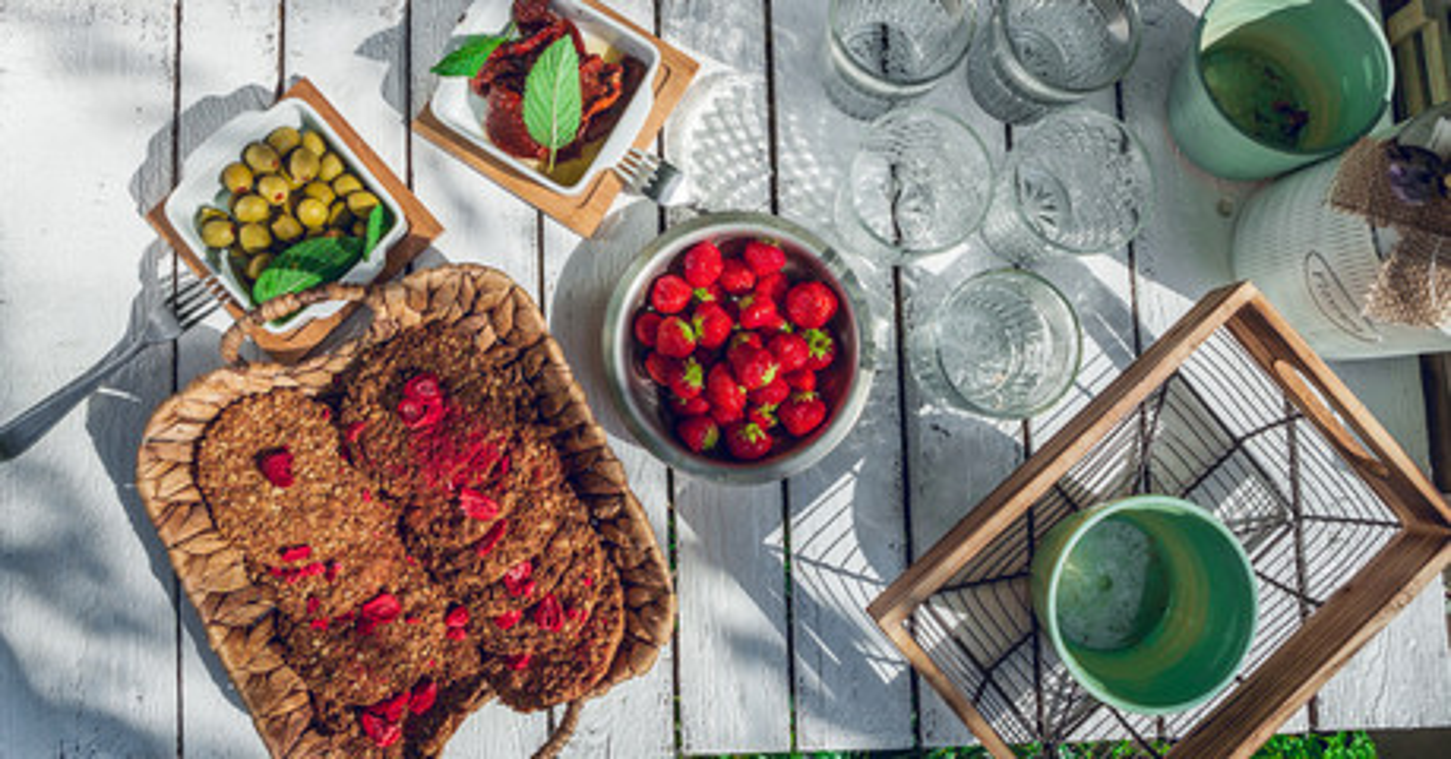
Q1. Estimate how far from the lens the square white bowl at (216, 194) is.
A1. Around 715 mm

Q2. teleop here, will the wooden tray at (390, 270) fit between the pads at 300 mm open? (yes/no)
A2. Yes

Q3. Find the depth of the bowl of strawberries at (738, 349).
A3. Around 681 mm

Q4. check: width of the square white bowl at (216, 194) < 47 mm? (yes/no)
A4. No

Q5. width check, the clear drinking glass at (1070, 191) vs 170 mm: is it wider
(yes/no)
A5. No

